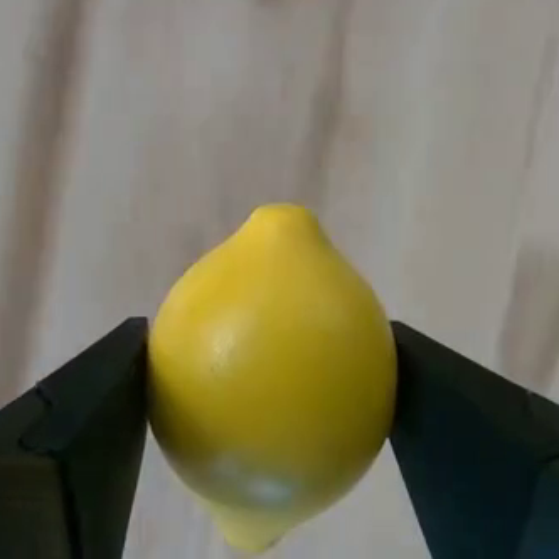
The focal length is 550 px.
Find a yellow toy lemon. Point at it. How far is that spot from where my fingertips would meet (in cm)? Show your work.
Where the fingertips would meet: pixel (264, 356), depth ≈ 11.0 cm
Yellow toy lemon: pixel (271, 340), depth ≈ 8.3 cm
Ahead = object depth − fingertip depth = 8.3 − 11.0 = -2.7 cm
Right of the fingertips ≈ -0.1 cm
Down from the fingertips ≈ -0.7 cm
Total distance = √(ahead² + right² + down²) = √((-2.7)² + (-0.1)² + (-0.7)²) = 2.8 cm
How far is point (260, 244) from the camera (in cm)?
9.0
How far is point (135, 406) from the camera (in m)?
0.091
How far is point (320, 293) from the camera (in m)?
0.086
